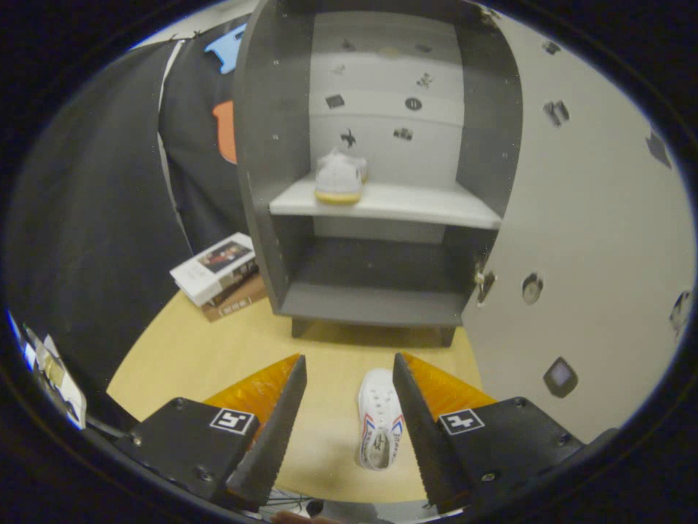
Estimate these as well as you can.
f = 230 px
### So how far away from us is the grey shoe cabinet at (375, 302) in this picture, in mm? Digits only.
431

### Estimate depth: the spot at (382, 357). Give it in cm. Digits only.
43.3

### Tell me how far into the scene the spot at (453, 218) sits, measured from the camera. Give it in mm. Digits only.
323

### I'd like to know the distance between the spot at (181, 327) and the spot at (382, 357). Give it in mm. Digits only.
494

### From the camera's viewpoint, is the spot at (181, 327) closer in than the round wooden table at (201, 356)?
no

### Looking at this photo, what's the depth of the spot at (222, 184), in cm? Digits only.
71.8

